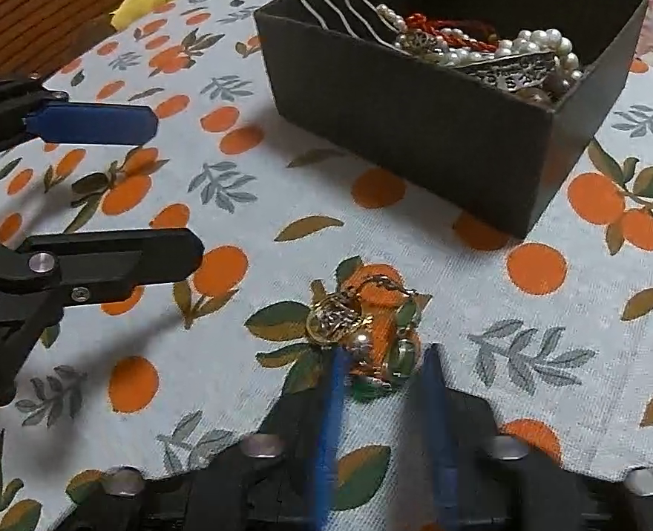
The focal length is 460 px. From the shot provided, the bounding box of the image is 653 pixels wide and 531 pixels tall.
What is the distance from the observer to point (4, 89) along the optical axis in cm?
15.3

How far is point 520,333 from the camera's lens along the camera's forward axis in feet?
0.423

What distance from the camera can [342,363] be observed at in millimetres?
117

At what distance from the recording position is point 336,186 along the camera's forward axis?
0.178m

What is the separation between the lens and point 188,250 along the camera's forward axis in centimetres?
13.1

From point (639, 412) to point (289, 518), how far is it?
0.105 m

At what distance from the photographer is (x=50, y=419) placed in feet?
0.454

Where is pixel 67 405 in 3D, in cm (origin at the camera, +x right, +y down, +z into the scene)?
(-9.5, 5.0, 14.1)

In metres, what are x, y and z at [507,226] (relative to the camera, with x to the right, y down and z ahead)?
(0.062, -0.013, 0.147)

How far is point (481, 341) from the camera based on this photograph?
13.0 centimetres

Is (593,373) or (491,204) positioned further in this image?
(491,204)

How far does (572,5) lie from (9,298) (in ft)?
0.821

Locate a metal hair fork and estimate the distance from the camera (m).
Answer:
(346, 2), 0.187 m

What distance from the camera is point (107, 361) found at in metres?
0.149

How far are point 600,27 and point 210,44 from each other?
240mm

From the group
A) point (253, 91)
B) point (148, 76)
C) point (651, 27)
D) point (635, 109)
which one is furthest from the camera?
point (651, 27)

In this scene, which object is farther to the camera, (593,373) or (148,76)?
(148,76)

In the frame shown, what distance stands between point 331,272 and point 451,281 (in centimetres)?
4.0
